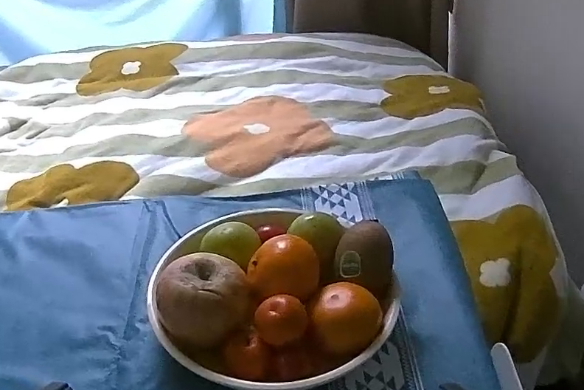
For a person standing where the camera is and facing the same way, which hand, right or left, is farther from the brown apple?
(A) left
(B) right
(B)
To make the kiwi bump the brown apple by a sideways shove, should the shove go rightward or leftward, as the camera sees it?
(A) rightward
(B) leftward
(B)
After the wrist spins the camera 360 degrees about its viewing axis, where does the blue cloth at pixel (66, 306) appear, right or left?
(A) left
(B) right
(A)
